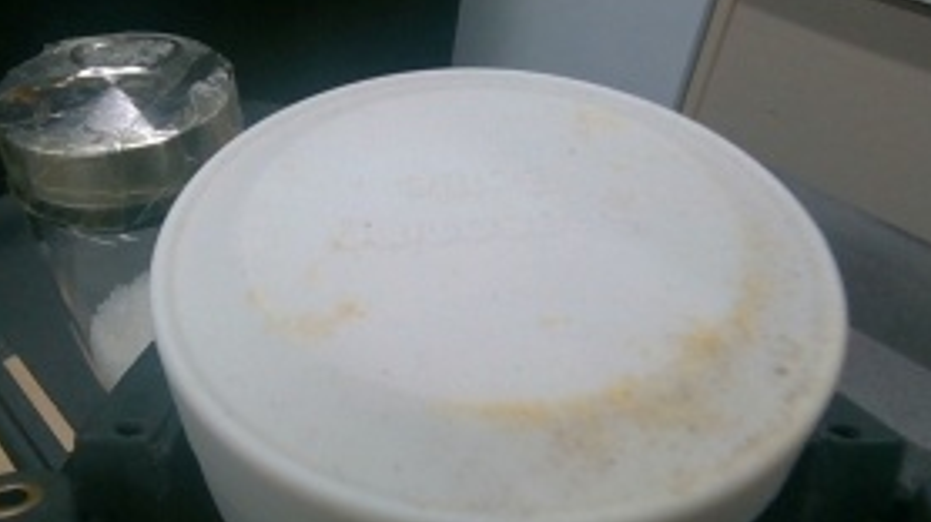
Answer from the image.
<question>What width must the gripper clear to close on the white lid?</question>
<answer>about 0.062m</answer>
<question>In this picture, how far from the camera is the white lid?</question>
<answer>about 0.063m</answer>
